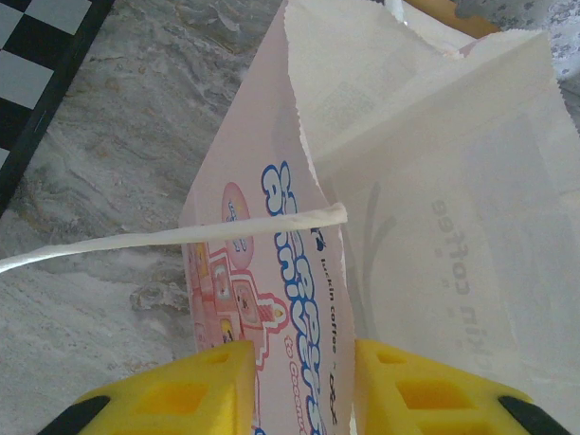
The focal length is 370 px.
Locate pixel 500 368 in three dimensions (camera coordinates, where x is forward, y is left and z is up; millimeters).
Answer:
(175, -102, -73)

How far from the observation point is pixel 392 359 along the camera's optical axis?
7.8 centimetres

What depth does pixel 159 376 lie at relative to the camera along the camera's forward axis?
71mm

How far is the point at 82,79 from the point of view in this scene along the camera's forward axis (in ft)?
1.203

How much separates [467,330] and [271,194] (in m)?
0.141

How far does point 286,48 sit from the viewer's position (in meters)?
0.098

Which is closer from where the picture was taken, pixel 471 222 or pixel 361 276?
pixel 471 222

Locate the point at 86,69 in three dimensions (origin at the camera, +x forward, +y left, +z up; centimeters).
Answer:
(37.0, 20.1, 14.6)

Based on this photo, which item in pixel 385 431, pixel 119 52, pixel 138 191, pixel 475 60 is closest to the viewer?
pixel 385 431

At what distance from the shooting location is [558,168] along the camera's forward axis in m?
0.139

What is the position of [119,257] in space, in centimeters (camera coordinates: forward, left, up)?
(34.3, 15.6, -3.7)

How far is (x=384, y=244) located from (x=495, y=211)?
8.1 centimetres

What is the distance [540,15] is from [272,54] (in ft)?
2.061

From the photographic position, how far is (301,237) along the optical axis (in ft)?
0.309

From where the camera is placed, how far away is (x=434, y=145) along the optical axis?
0.595 ft

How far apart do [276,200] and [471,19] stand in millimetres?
559

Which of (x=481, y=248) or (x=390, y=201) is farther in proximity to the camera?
(x=390, y=201)

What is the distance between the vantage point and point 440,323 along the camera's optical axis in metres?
0.206

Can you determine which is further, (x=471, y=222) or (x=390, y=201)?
(x=390, y=201)

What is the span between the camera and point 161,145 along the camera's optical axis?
1.246ft

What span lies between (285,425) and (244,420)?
0.162ft

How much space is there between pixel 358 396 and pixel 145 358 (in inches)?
11.96

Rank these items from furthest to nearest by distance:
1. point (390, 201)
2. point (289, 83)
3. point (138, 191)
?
point (138, 191) → point (390, 201) → point (289, 83)
